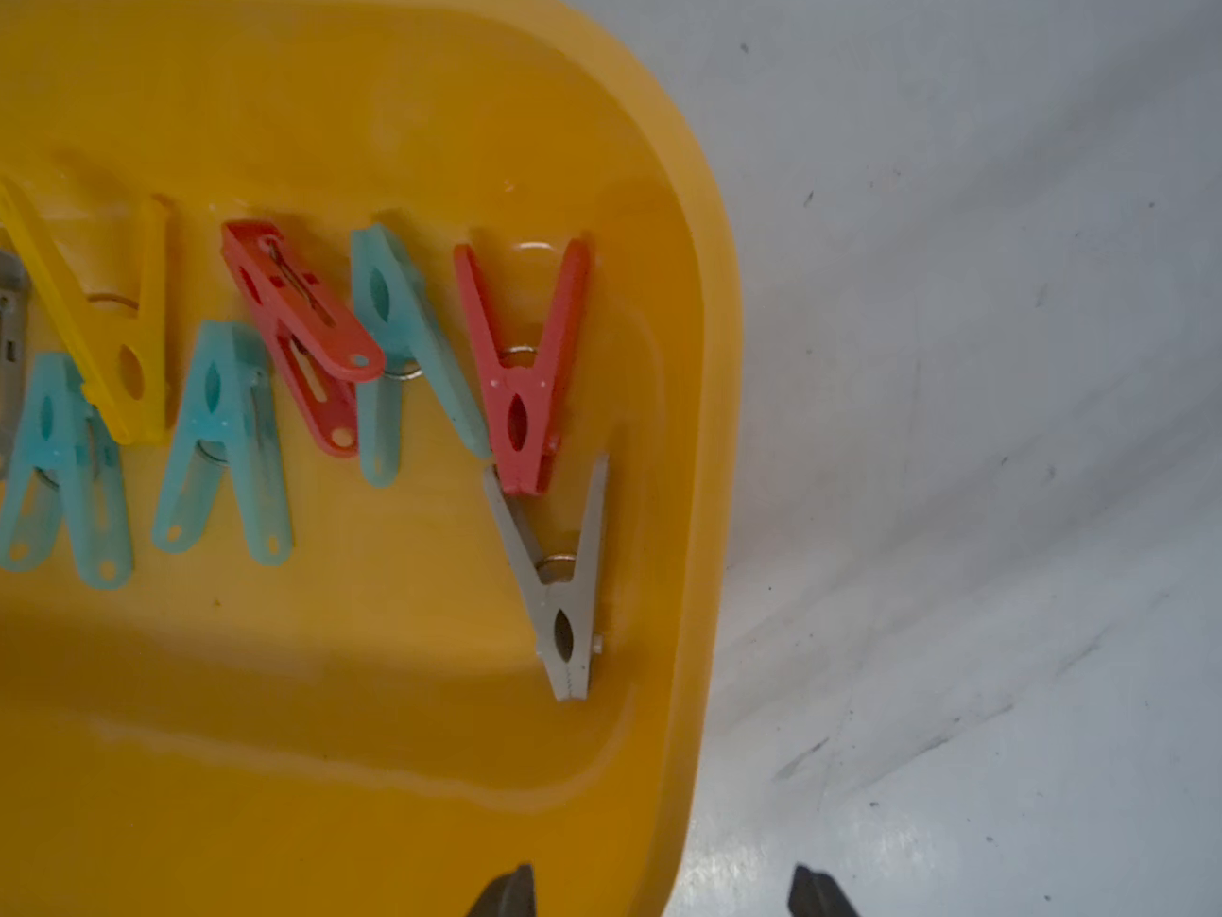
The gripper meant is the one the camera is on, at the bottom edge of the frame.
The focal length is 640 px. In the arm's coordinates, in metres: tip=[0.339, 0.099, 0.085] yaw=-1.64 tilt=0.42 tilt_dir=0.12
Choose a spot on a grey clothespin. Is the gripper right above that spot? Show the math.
Grey clothespin: at (562, 604)
Where the gripper would land: (673, 889)
Offset right in the picture ≈ -0.031 m
Offset up in the picture ≈ 0.035 m
Picture right, in the arm's axes = (cos(yaw), sin(yaw)) = (cos(-1.64), sin(-1.64)) = (-0.069, -0.998)
Picture up, in the arm's axes = (-sin(yaw), cos(yaw)) = (0.998, -0.069)
Move = offset right × picture right + offset up × picture up = -0.031 × (-0.069, -0.998) + 0.035 × (0.998, -0.069) = (0.037, 0.029) m
New position = tip + move = (0.339, 0.099) + (0.037, 0.029) = (0.376, 0.128) m
Length of the move = √(0.037² + 0.029²) = 0.047 m
Lined up (within 0.02 m)? 0.047 ≥ 0.02, so no
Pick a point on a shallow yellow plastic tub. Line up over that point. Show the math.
Shallow yellow plastic tub: at (178, 801)
Where the gripper would land: (673, 889)
Offset right in the picture ≈ -0.129 m
Offset up in the picture ≈ -0.013 m (measured in the arm's xy plane; from this camera angle, the point appears above the landing spot)
Picture right, in the arm's axes = (cos(yaw), sin(yaw)) = (cos(-1.64), sin(-1.64)) = (-0.069, -0.998)
Picture up, in the arm's axes = (-sin(yaw), cos(yaw)) = (0.998, -0.069)
Move = offset right × picture right + offset up × picture up = -0.129 × (-0.069, -0.998) + (-0.013) × (0.998, -0.069) = (-0.004, 0.130) m
New position = tip + move = (0.339, 0.099) + (-0.004, 0.130) = (0.335, 0.229) m
Length of the move = √((-0.004)² + 0.130²) = 0.130 m
Lined up already (within 0.02 m)? 0.130 ≥ 0.02, so no
